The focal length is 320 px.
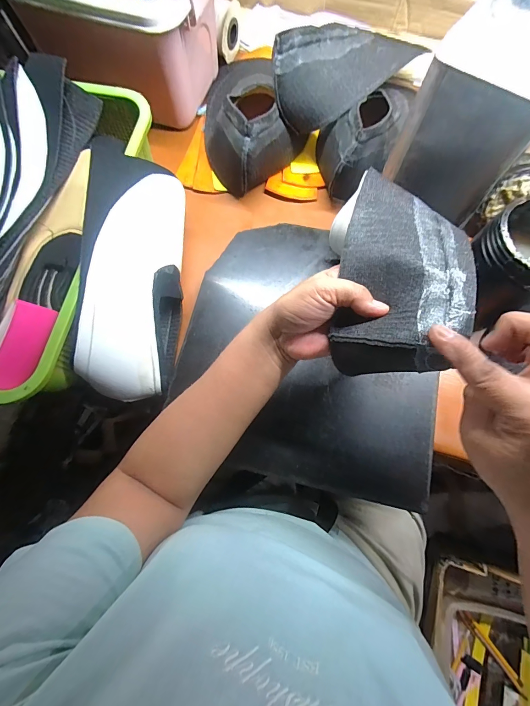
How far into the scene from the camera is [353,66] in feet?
1.331

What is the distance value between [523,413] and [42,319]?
43.1 cm

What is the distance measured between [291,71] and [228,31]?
22.8 centimetres

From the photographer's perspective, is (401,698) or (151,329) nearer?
(401,698)

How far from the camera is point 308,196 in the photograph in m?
0.484

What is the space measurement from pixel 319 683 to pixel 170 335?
0.365 meters

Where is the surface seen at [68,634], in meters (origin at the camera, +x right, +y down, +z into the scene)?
(-0.113, 0.163, 0.185)

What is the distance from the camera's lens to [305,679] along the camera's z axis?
0.675 feet

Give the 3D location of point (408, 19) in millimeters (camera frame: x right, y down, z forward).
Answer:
(226, -526, 506)

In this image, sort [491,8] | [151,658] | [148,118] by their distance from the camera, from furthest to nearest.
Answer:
[148,118] → [491,8] → [151,658]

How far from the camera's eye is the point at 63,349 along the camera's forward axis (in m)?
0.346

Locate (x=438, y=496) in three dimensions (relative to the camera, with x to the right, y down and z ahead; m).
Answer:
(0.363, 0.299, 0.670)

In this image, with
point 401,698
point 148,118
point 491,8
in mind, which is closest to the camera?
point 401,698

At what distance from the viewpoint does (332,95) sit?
410mm

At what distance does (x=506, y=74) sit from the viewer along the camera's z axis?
24.5 centimetres

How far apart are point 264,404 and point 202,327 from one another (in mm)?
149

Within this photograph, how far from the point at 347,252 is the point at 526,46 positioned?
0.705 feet

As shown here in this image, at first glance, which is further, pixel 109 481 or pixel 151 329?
pixel 151 329

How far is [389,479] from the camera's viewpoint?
36.3 cm

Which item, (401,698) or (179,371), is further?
(179,371)

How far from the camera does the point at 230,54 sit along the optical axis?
21.09 inches

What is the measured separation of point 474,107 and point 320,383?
0.945 ft

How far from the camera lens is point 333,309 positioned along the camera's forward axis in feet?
0.861
